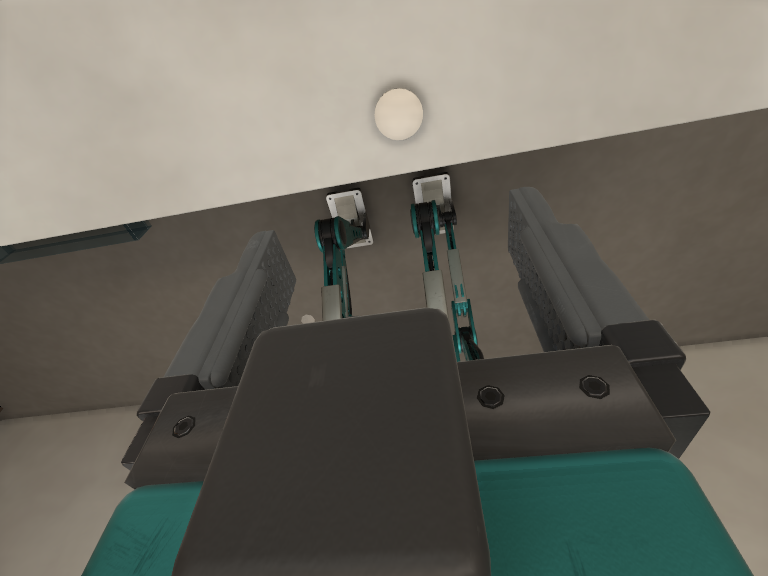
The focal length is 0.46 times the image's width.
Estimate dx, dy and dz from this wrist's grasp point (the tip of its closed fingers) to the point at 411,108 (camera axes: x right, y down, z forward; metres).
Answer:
(0.020, -0.131, 0.156)

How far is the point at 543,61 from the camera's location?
0.983 ft

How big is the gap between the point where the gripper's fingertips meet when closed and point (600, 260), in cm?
7.9

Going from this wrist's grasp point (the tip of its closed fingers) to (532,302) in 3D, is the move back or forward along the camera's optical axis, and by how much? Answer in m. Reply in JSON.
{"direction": "back", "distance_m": 0.031}

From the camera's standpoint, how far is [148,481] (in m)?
0.067

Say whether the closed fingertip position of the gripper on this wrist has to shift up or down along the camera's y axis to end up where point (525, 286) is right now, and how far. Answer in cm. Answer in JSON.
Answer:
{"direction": "down", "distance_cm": 2.0}

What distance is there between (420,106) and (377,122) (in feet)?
0.128

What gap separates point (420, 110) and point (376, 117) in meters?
0.038

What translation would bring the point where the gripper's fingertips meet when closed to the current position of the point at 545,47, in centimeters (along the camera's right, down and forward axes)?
(12.4, -17.0, 13.7)

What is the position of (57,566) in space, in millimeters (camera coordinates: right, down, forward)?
(-1284, 1095, 1454)

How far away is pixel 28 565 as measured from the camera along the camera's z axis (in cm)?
147.8

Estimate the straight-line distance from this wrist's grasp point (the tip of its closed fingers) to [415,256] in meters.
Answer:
1.200

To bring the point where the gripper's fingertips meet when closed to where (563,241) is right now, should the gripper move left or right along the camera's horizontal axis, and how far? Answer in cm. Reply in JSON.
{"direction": "right", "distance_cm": 5.0}

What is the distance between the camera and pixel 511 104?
0.321 m

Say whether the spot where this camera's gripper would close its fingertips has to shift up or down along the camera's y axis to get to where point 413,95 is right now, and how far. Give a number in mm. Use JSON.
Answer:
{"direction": "up", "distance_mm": 140}

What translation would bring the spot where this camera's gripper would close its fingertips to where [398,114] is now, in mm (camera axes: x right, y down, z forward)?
(9, -127, 159)

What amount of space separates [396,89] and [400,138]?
0.040m

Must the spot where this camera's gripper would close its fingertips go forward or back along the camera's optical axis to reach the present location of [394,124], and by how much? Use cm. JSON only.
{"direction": "forward", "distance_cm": 16.4}

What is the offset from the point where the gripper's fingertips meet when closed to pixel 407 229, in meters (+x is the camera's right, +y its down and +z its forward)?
(0.077, -0.181, 1.117)

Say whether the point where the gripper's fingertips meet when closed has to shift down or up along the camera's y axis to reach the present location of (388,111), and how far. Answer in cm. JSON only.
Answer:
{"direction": "up", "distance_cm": 12.9}
